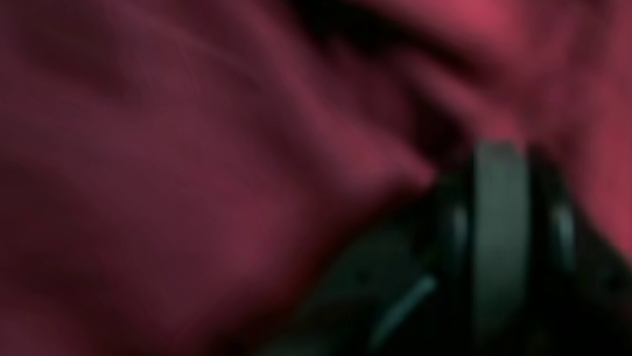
The camera sees the surface at [9, 29] at a depth of 4.7 inches.
From the viewpoint of this photo, the surface at [156, 188] is 4.7 inches away.
The picture puts the surface at [130, 19] at a depth of 4.8 inches.
The camera's distance to the surface at [144, 298] comes out to 4.6 inches.
